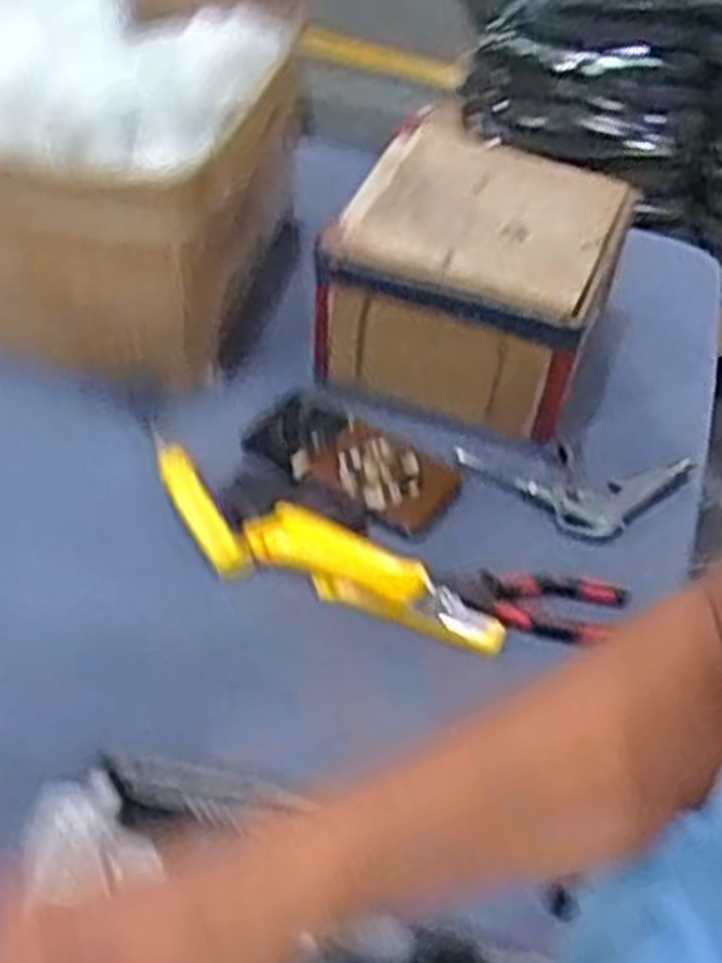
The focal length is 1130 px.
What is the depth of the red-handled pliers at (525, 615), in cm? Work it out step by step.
Edges: (433, 582), (628, 601)
True span across the line of sight ~ 13.8 cm
Apparent span = sqrt((628 - 433)**2 + (601 - 582)**2) = 196 px
Distance = focal length * true span / apparent span = 1130 * 13.8 / 196 = 79.6 cm
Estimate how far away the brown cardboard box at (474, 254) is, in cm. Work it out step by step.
Edges: (451, 105), (345, 392)
True span across the line of sight ~ 25.4 cm
Apparent span = sqrt((451 - 345)**2 + (392 - 105)**2) = 306 px
Distance = focal length * true span / apparent span = 1130 * 25.4 / 306 = 93.8 cm
